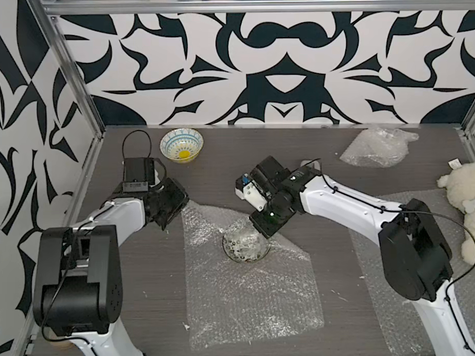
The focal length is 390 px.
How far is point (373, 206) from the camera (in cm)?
60.9
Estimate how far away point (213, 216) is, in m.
0.957
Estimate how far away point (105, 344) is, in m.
0.542
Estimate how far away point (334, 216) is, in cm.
65.8
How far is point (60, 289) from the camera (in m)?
0.492
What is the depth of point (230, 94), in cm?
117.6
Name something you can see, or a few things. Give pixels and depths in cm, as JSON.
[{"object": "yellow centre patterned bowl", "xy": [182, 145], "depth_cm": 116.0}]
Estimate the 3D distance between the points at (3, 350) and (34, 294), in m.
0.498
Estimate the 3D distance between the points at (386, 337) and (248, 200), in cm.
41.5
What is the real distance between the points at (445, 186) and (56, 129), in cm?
105.5
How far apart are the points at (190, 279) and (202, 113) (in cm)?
54.1
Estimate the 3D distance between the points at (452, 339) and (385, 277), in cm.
15.0
